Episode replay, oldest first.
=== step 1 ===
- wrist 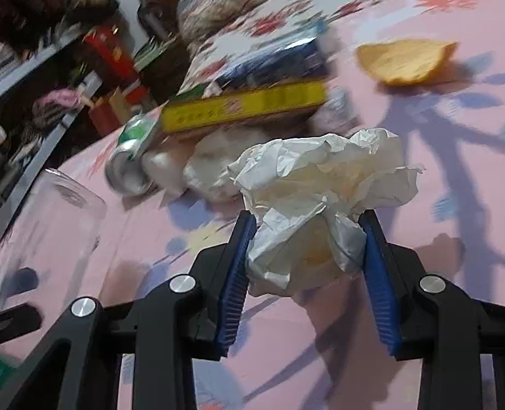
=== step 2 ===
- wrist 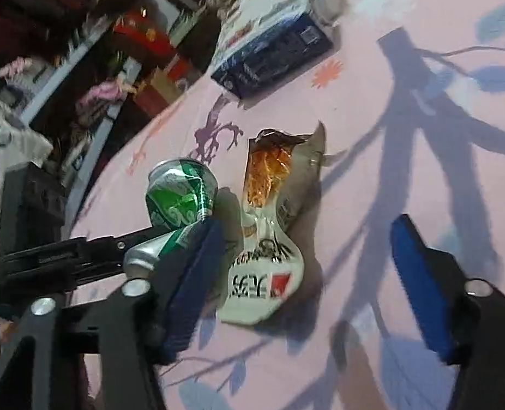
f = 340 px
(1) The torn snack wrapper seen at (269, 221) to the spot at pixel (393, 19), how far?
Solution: 7.5 inches
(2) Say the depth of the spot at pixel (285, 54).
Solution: 11.1 inches
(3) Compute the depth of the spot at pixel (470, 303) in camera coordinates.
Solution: 2.6 inches
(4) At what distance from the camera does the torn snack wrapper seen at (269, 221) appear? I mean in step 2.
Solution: 7.4 inches
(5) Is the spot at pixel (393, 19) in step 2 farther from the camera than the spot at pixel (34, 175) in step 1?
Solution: nope
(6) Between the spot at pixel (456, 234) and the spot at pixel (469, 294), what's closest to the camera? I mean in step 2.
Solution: the spot at pixel (469, 294)
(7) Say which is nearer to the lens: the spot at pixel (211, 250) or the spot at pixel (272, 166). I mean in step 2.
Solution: the spot at pixel (211, 250)
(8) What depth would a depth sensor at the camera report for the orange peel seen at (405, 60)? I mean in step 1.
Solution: 9.3 inches
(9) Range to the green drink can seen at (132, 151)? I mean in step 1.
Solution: 13.1 inches
